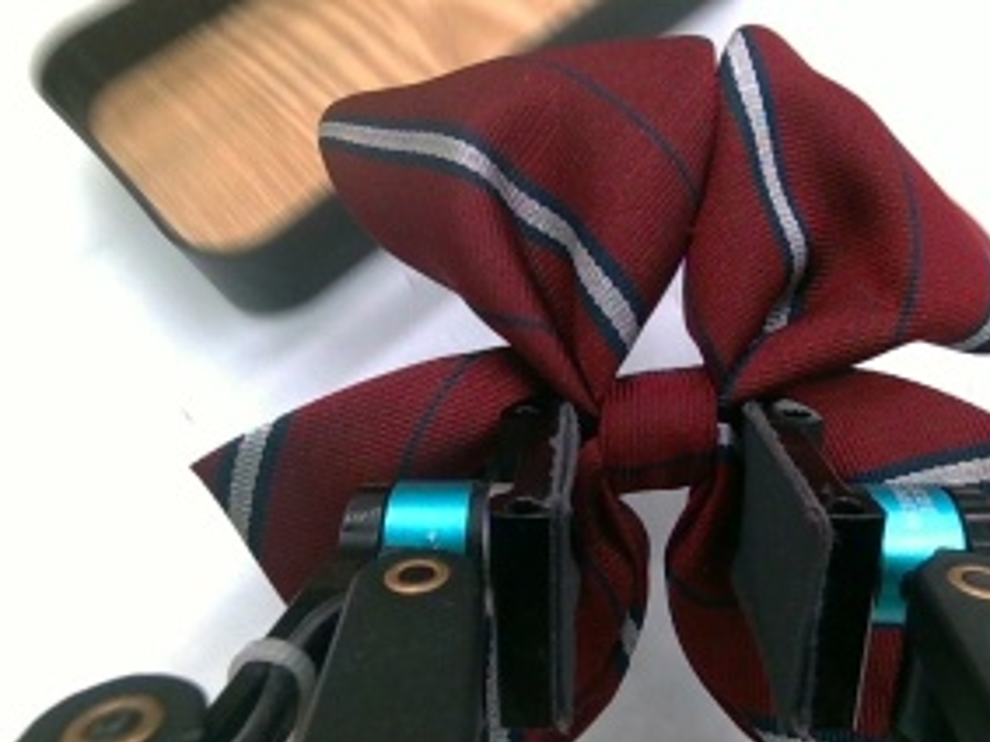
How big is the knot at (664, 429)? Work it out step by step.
Actual span ≈ 1.4 cm
Edge pixels: (599, 436), (718, 424)
Span in pixels = sqrt((718 - 599)^2 + (436 - 424)^2) = 120 px
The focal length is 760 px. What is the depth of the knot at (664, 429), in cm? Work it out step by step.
Distance from the camera = focal length * actual span / span in pixels = 760 * 1.4 / 120 = 8.9 cm
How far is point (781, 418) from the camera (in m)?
0.088
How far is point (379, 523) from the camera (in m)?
0.073
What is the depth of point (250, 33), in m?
0.211
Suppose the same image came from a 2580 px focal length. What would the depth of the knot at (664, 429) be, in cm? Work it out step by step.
Distance from the camera = focal length * actual span / span in pixels = 2580 * 1.4 / 120 = 30.1 cm
